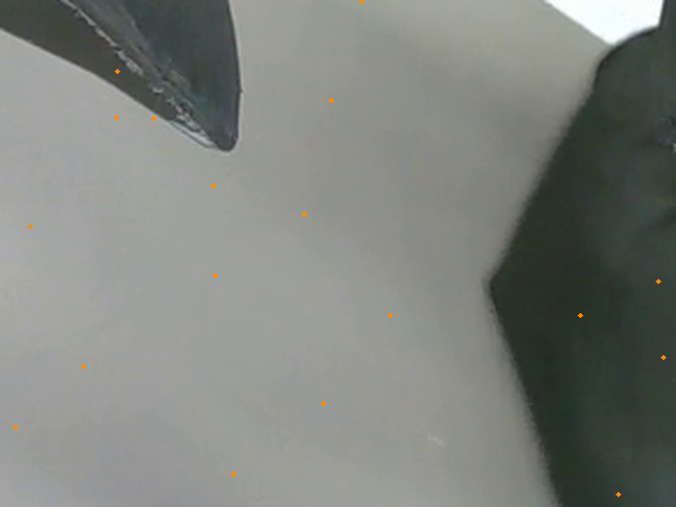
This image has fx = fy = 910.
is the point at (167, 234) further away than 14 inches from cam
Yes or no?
No.

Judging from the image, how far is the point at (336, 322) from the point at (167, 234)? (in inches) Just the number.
1.9

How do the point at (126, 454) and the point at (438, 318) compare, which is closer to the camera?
point at (126, 454)

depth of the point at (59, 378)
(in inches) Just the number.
8.6

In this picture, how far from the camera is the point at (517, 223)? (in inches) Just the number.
10.8

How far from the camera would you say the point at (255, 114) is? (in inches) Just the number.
10.2

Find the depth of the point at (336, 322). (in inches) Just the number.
9.7

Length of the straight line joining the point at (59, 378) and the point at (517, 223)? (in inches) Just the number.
5.4

